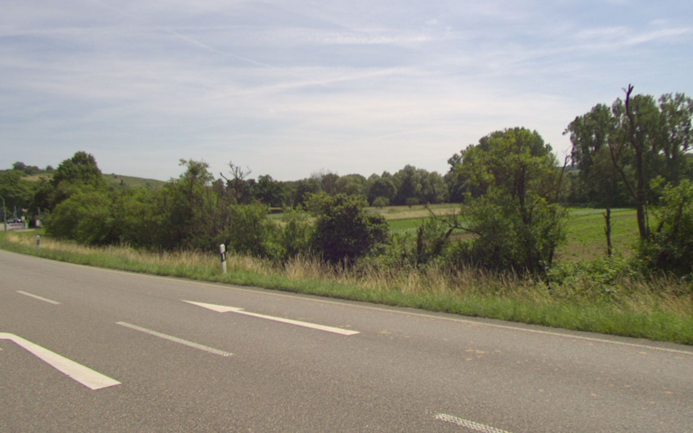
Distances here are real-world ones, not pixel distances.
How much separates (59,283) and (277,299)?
7494mm

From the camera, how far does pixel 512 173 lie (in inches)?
628

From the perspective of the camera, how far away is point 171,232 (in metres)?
33.3

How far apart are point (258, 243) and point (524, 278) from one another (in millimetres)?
13007

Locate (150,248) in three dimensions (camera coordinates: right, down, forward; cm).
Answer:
(-1186, 186, 3211)

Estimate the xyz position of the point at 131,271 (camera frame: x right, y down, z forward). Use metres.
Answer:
(-7.38, 1.84, 18.16)

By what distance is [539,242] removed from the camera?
15.7m

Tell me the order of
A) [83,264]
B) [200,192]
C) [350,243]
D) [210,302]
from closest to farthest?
[210,302]
[350,243]
[83,264]
[200,192]

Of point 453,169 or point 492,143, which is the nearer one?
point 492,143

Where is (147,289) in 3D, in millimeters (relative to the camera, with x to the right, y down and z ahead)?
(-4799, 1715, 12809)

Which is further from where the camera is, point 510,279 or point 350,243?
point 350,243

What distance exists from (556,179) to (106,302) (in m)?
11.9

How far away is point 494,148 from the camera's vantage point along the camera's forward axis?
1593cm

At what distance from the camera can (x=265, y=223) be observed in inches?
900

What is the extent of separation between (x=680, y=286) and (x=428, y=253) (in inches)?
358

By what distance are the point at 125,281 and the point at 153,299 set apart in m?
4.51

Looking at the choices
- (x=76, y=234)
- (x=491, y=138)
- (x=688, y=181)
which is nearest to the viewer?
(x=688, y=181)

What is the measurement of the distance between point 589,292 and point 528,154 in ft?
15.6

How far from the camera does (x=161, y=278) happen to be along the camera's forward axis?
16.0m

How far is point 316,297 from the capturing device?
11.3 m

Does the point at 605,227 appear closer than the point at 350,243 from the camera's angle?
Yes

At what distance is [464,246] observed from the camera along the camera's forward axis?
17686 millimetres

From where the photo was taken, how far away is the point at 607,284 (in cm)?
1496
